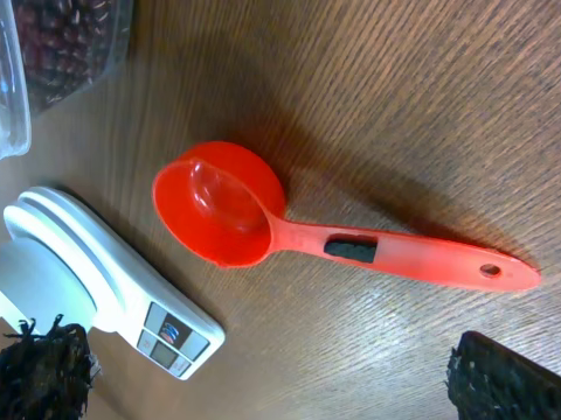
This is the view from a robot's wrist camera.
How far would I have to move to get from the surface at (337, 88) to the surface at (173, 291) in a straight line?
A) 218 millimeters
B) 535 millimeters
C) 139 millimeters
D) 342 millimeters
A
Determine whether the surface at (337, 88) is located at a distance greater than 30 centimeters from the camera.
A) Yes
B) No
B
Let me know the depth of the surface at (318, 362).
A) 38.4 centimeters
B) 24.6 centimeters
B
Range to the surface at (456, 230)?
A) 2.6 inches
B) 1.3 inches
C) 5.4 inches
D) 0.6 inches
C
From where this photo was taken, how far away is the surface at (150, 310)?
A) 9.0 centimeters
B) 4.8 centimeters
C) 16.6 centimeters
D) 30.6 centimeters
D
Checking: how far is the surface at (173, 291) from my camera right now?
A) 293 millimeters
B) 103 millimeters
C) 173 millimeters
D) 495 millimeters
A
